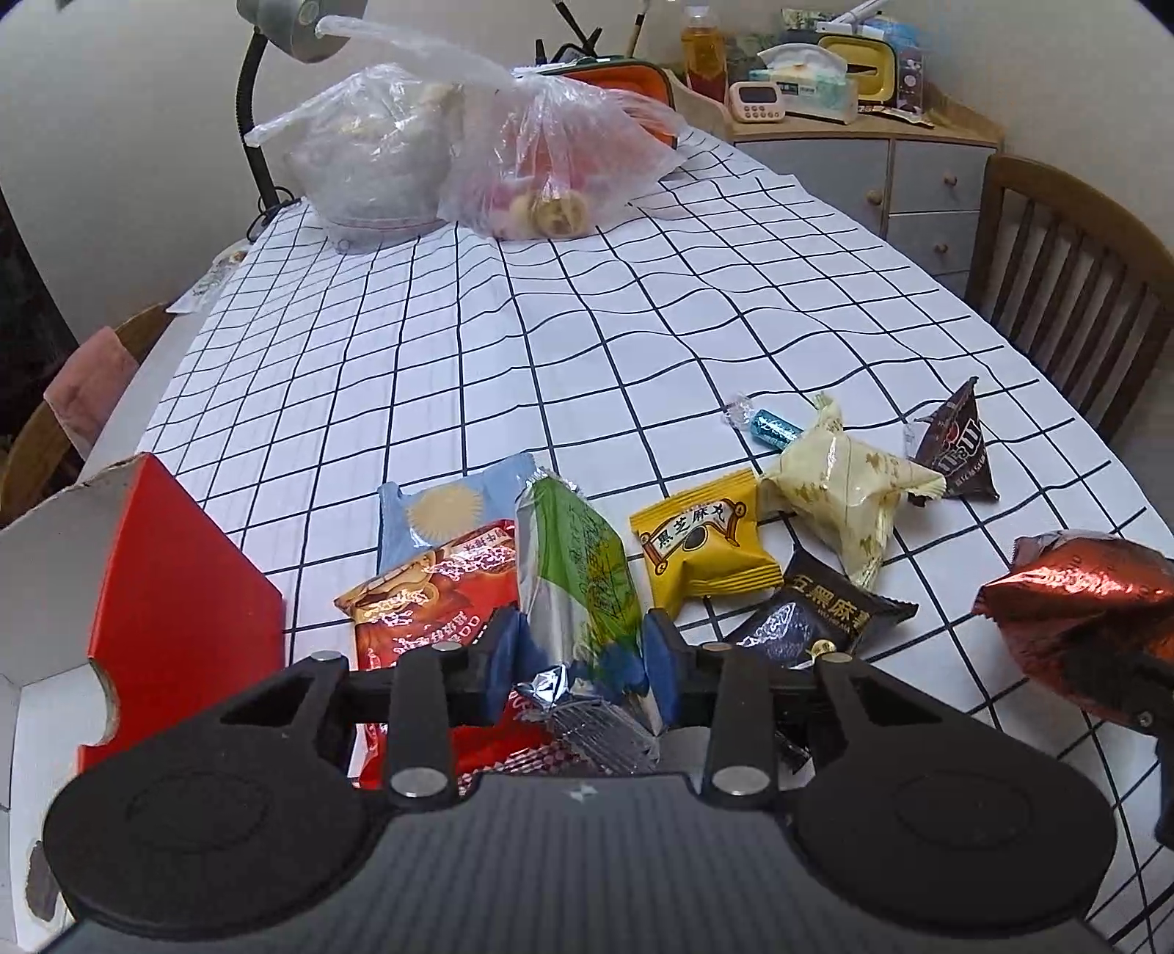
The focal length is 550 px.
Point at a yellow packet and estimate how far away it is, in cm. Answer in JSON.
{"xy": [704, 547], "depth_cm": 20.0}
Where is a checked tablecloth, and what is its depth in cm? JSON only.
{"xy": [513, 352], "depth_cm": 35.2}
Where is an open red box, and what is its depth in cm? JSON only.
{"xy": [169, 609], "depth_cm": 15.1}
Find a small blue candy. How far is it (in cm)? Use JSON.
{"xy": [771, 425], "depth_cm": 25.9}
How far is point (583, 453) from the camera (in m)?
0.280
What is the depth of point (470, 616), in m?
0.194
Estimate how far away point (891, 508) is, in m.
0.192
